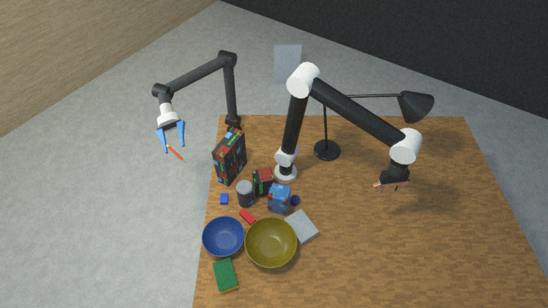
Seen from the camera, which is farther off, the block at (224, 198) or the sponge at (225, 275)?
The block
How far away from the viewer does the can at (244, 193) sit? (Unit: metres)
1.17 metres
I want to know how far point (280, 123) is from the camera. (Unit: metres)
1.56 metres
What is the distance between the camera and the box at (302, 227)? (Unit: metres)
1.19 metres
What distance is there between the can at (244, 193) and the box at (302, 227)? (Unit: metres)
0.26 metres
